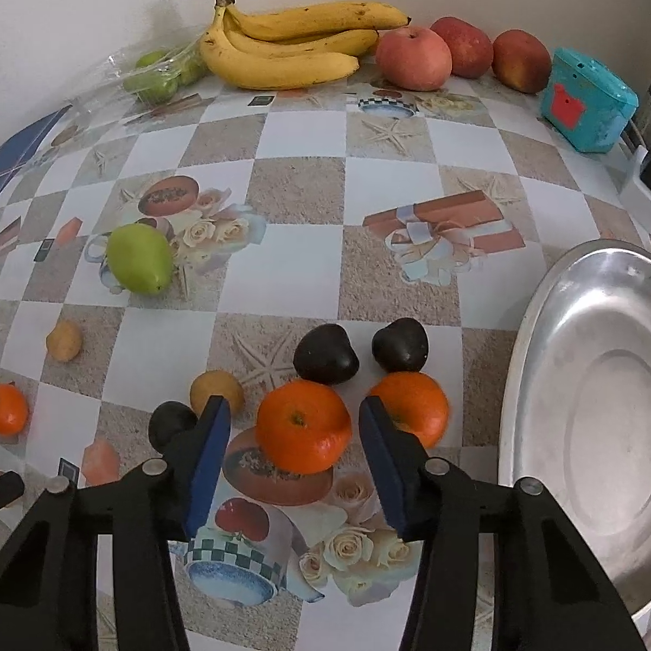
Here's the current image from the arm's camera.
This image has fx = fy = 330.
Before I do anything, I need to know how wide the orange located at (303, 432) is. 38 millimeters
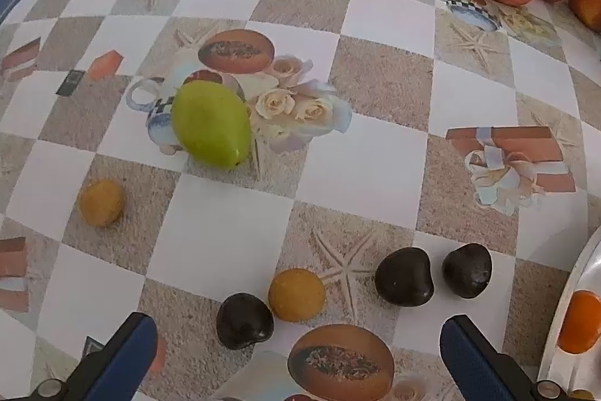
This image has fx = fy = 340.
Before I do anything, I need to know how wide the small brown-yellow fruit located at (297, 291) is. 25 millimeters
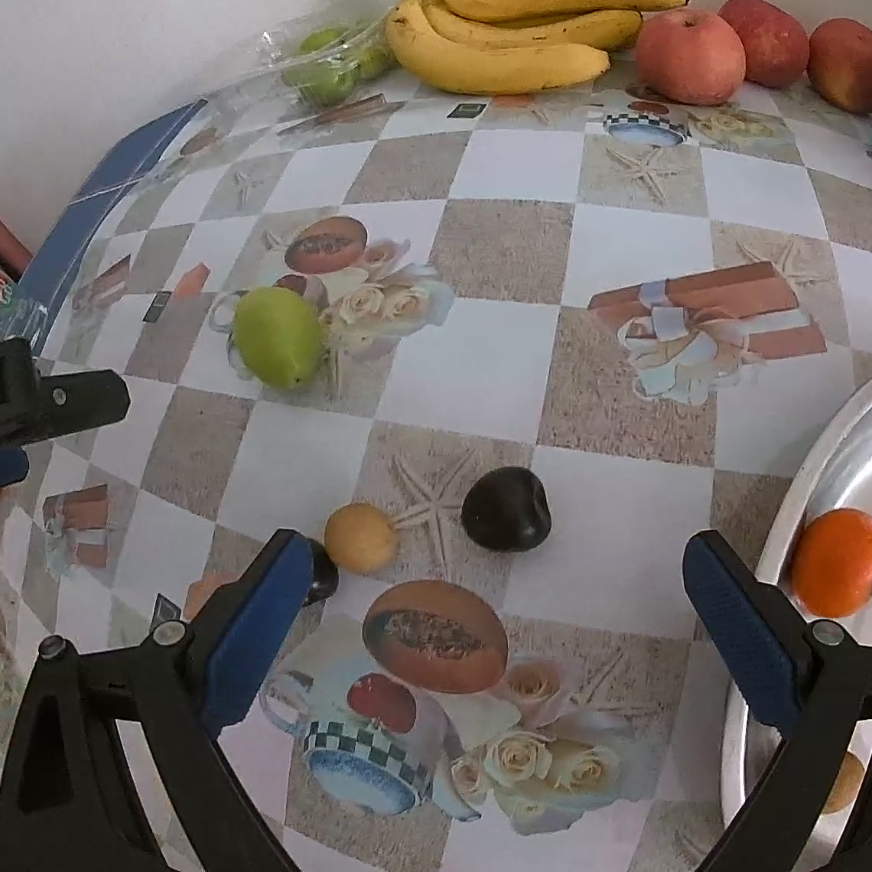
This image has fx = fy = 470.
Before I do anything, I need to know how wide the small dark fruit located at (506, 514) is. 28 millimeters
